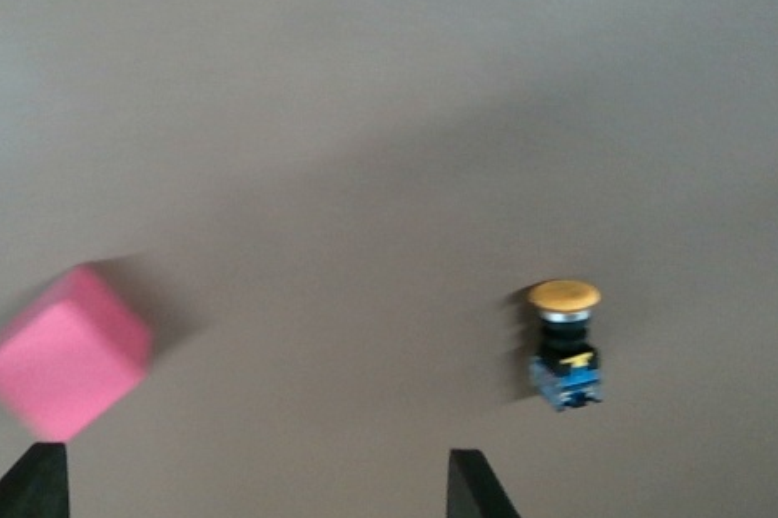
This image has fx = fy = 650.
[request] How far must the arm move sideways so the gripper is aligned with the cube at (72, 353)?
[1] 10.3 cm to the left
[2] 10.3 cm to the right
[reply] 1
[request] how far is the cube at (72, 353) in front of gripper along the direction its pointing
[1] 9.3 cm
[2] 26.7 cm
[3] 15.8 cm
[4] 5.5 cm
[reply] 3
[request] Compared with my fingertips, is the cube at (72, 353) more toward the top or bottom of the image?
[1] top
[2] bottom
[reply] 1
